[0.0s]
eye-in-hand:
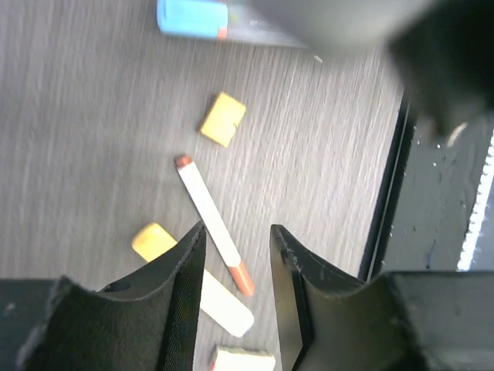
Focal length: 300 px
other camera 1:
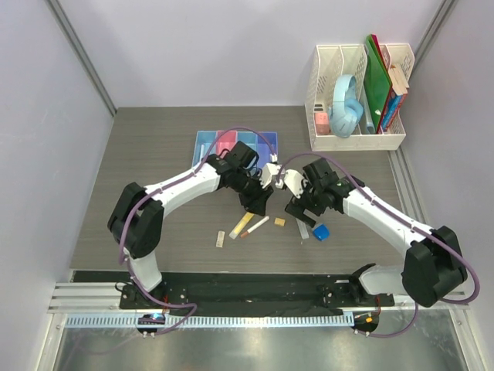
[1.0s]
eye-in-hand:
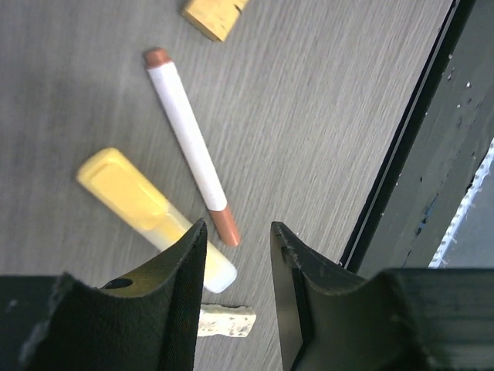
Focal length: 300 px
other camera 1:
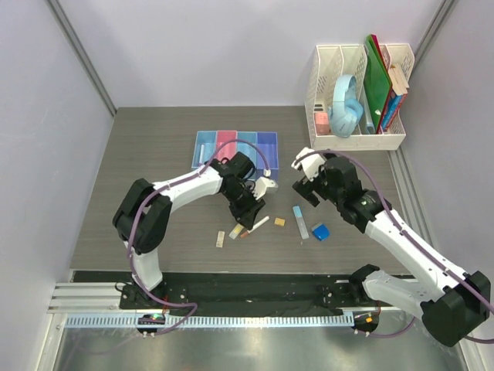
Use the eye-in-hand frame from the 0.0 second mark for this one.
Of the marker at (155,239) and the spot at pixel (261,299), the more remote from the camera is the spot at pixel (261,299).
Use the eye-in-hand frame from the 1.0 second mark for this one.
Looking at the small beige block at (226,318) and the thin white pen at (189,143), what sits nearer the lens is the thin white pen.
